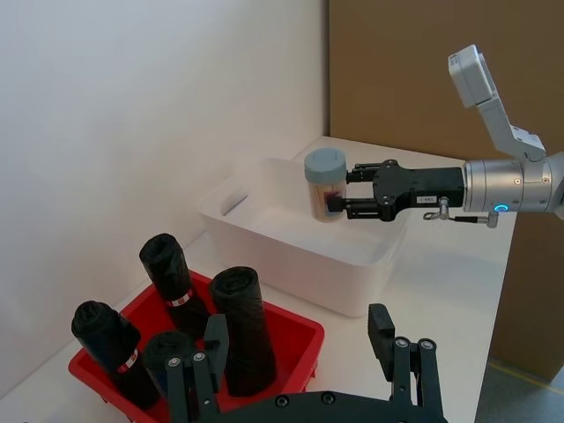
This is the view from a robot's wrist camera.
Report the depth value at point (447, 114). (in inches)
About 31.2 in
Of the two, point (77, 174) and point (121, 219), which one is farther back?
Point (121, 219)
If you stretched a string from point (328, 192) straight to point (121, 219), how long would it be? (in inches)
About 12.2 in
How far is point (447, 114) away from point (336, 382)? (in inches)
About 25.6 in
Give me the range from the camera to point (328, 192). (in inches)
About 16.4 in
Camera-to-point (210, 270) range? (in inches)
About 23.2 in
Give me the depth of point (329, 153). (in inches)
About 16.6 in
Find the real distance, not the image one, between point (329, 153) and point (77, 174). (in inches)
About 12.6 in
